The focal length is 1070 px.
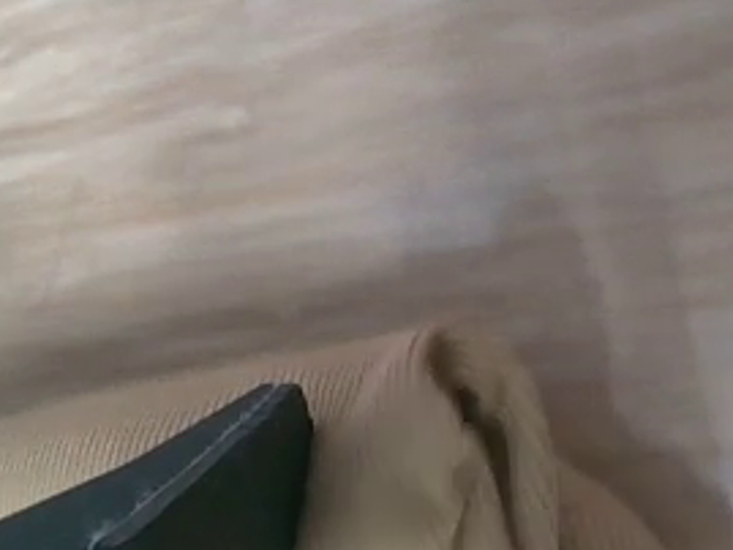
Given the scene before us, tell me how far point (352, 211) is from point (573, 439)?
5.4cm

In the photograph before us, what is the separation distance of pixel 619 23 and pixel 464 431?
6.3 cm

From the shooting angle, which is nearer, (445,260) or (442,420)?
(442,420)

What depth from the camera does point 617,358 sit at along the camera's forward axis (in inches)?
6.60

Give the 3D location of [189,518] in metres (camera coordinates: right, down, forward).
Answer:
(-0.017, 0.024, 0.108)

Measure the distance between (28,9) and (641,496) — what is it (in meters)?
0.14

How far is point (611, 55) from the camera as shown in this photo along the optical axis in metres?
0.15

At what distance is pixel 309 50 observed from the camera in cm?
18.0

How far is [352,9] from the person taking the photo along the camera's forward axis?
0.17 m

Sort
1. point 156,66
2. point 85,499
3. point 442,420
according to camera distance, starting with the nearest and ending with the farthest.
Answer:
1. point 85,499
2. point 442,420
3. point 156,66

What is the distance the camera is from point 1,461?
0.19 m

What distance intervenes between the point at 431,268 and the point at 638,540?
2.20 inches

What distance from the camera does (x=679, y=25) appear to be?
148 millimetres

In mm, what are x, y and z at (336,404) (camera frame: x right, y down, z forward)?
(-4, 19, 157)

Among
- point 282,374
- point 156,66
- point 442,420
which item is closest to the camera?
point 442,420

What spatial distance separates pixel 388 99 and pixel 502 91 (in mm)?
20

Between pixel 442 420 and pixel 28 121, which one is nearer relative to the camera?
pixel 442 420

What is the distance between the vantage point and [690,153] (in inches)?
6.00

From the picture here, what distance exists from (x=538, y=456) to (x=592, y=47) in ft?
0.20

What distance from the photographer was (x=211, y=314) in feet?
0.68

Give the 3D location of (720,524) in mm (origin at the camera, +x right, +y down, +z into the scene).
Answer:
(57, 41, 167)

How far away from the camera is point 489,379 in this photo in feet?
0.51

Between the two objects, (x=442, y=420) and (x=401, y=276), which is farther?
(x=401, y=276)
